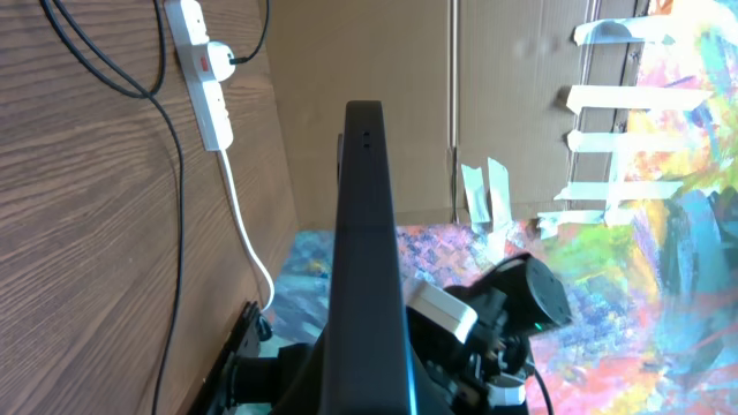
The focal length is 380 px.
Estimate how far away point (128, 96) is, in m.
0.406
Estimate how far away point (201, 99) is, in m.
0.531
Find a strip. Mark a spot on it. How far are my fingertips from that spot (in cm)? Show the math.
Where the fingertips would meet: at (366, 340), depth ≈ 9.5 cm
Strip: at (588, 96), depth ≈ 88.9 cm
Forward = object depth − fingertip depth = 88.9 − 9.5 = 79.4 cm
Right of the fingertips ≈ 52.3 cm
Down from the fingertips ≈ -30.1 cm
Total distance = √(forward² + right² + down²) = √(79.4² + 52.3² + (-30.1)²) = 99.7 cm
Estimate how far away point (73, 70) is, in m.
0.337
